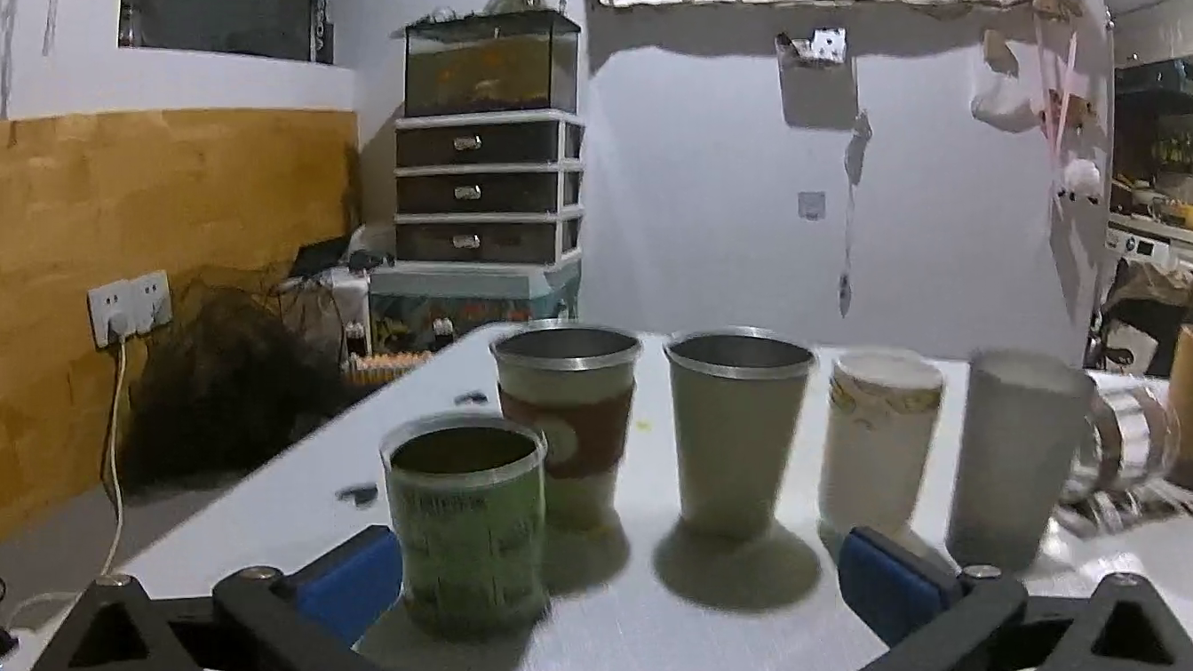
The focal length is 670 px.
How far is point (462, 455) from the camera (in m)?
0.306
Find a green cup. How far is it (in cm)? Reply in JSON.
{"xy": [469, 530], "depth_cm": 26.5}
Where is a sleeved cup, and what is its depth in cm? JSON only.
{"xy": [567, 419], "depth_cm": 34.3}
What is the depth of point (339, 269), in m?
1.252
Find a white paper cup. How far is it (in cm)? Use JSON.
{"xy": [880, 450], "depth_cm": 32.8}
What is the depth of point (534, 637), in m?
0.287
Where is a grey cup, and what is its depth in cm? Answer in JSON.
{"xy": [1014, 459], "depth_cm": 29.8}
